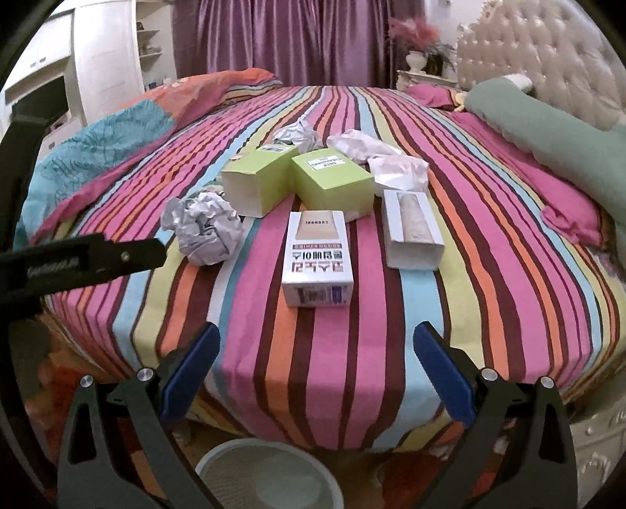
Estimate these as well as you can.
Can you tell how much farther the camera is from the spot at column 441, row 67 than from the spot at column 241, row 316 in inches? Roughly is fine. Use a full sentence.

Measured from the camera, the spot at column 441, row 67 sits behind the spot at column 241, row 316 by 53 inches.

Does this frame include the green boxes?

yep

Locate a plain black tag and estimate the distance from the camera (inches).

I can't answer that: there isn't a plain black tag in the photo.

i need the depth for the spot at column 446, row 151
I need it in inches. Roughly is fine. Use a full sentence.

The camera's distance to the spot at column 446, row 151 comes out to 16 inches.

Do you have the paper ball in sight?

yep

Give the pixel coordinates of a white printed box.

column 317, row 258

